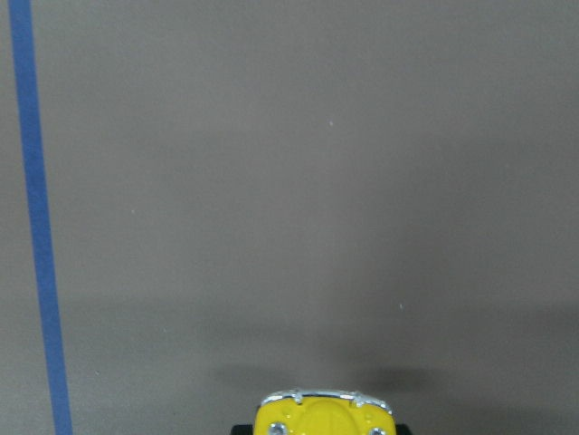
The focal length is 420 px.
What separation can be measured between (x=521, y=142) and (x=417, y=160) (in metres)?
0.048

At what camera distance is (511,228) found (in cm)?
20.6

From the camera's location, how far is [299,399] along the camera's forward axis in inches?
5.63

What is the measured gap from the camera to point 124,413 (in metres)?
0.241

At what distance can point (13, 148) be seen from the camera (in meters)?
0.205

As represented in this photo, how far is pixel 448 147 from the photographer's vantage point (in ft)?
0.647

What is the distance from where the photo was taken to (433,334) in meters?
0.222

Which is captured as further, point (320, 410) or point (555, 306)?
point (555, 306)

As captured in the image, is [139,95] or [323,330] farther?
[323,330]

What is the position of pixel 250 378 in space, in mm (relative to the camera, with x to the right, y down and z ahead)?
(-22, 88, 233)

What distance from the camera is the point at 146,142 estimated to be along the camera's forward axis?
7.97 inches

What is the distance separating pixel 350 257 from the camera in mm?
213

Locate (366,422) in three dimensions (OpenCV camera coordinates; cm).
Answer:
(2.5, 6.7, 13.8)

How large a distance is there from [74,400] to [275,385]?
116mm

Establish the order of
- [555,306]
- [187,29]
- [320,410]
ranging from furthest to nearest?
[555,306]
[187,29]
[320,410]

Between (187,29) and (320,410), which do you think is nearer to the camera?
(320,410)

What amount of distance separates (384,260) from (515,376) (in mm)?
99

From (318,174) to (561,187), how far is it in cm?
11.6

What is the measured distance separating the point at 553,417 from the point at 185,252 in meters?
0.221

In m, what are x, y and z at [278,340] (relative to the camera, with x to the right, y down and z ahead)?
(-0.006, 0.065, 0.226)

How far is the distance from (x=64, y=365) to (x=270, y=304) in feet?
0.402

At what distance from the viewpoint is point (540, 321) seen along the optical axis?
8.57 inches

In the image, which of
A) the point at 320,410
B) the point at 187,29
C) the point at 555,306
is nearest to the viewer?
the point at 320,410
